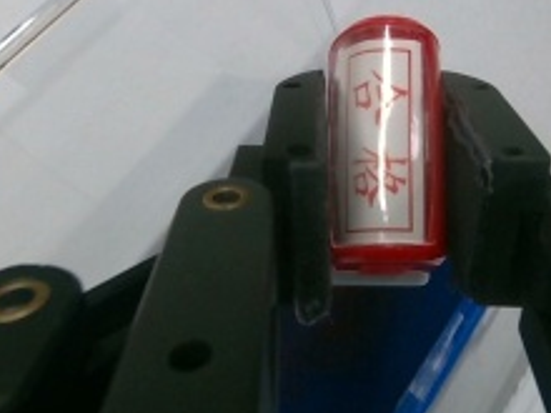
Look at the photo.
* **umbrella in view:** 0
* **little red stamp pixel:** (384,146)
